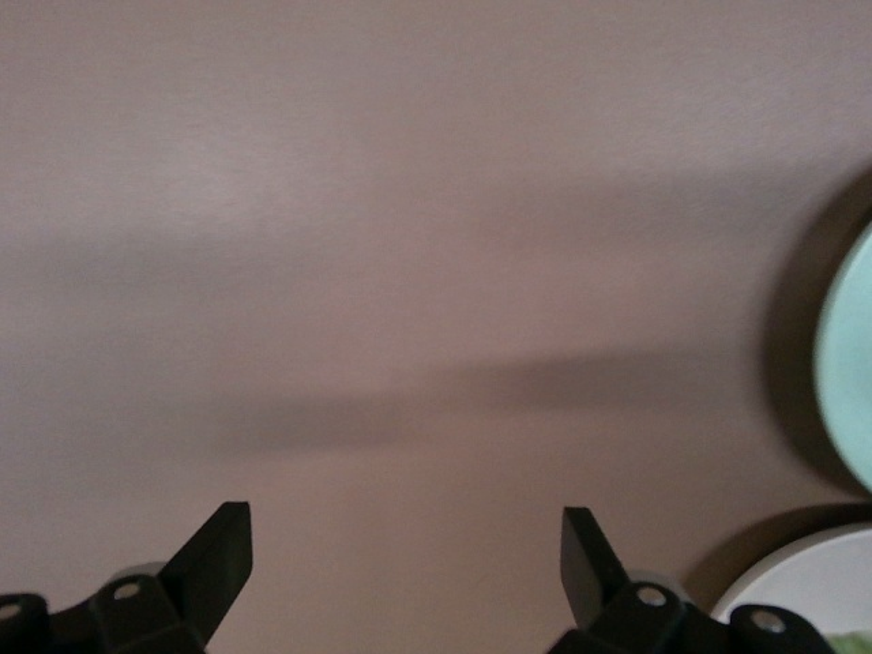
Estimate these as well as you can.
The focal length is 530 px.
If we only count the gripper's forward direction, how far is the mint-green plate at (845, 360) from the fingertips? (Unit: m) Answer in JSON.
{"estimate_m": 0.090}
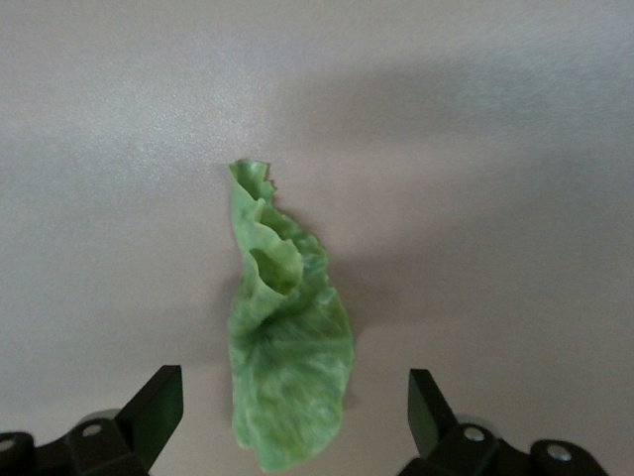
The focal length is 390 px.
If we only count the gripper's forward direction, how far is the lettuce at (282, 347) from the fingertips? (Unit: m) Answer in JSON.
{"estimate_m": 0.036}
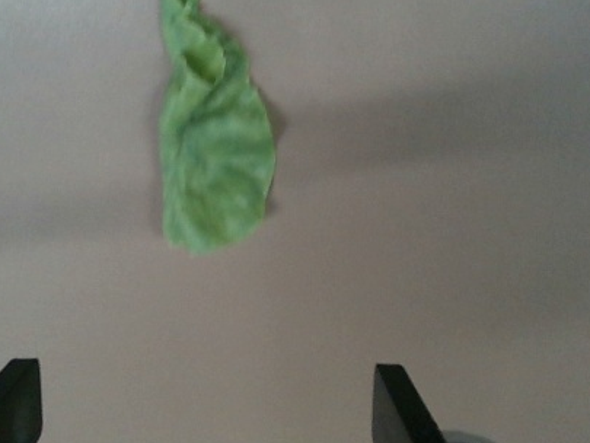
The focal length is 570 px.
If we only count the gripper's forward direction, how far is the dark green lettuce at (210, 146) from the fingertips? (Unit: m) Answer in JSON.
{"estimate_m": 0.162}
